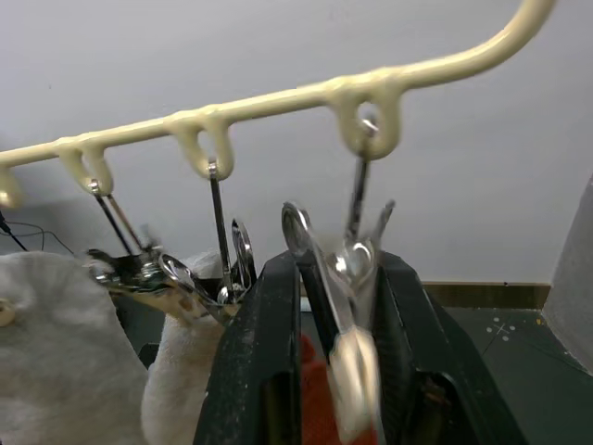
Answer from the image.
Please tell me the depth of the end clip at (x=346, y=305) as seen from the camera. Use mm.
The end clip at (x=346, y=305) sits about 78 mm away.
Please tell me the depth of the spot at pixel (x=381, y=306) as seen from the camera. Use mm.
The spot at pixel (x=381, y=306) sits about 77 mm away.
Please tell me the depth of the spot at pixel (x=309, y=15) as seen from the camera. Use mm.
The spot at pixel (x=309, y=15) sits about 709 mm away.
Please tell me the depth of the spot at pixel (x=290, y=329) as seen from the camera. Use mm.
The spot at pixel (x=290, y=329) sits about 66 mm away.
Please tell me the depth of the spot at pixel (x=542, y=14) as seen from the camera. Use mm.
The spot at pixel (x=542, y=14) sits about 88 mm away.
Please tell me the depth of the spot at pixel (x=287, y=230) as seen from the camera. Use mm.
The spot at pixel (x=287, y=230) sits about 104 mm away.
